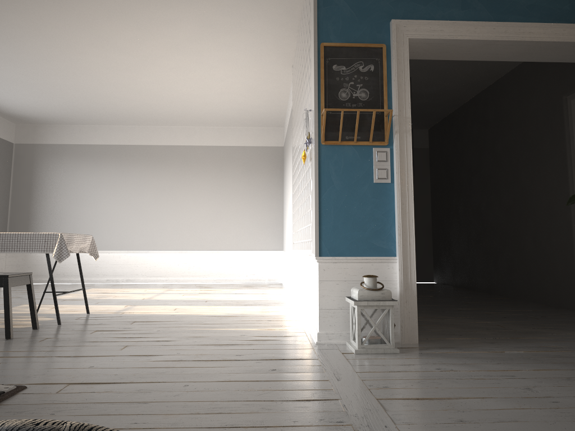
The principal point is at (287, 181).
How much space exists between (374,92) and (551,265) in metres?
3.46

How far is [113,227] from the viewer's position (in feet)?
30.7

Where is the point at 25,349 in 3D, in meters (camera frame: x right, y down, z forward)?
(-1.71, 1.09, 3.24)

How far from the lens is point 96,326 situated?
4158 millimetres

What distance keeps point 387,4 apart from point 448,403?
285cm

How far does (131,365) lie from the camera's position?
2811mm

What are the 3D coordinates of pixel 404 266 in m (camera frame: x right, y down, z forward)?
(0.82, 0.60, 3.50)

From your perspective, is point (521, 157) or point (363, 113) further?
point (521, 157)

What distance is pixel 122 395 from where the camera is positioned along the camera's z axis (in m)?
2.23

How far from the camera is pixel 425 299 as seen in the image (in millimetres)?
6317

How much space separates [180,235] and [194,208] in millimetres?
571

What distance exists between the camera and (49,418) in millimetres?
1932

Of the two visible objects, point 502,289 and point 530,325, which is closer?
point 530,325

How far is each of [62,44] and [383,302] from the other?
477 centimetres

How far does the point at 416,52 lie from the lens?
401 centimetres

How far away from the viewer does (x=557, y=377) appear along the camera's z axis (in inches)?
100

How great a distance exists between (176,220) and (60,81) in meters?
3.39

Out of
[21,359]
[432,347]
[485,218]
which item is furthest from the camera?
[485,218]

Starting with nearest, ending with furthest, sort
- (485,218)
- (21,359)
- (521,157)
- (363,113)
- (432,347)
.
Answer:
(21,359) < (432,347) < (363,113) < (521,157) < (485,218)

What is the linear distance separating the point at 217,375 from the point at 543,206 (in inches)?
186

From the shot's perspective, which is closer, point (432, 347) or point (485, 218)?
point (432, 347)

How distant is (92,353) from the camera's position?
10.2ft

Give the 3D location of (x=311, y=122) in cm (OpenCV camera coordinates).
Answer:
(19, -46, 386)
